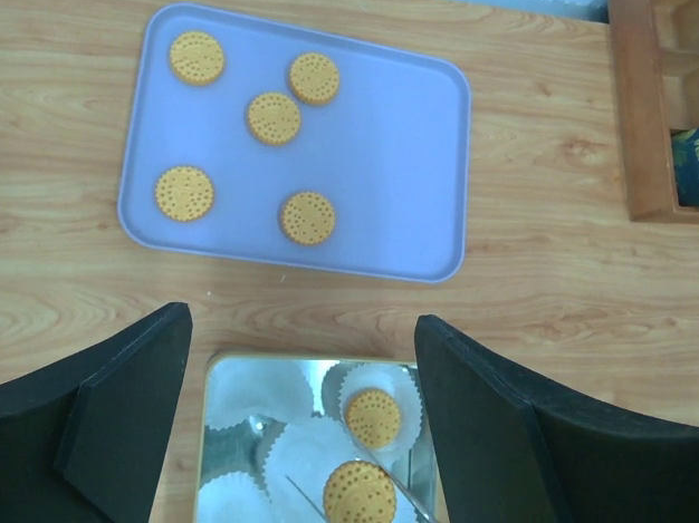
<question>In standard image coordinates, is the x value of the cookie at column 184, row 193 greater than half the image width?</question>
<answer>no</answer>
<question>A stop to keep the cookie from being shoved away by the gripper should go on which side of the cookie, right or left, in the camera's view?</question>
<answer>left</answer>
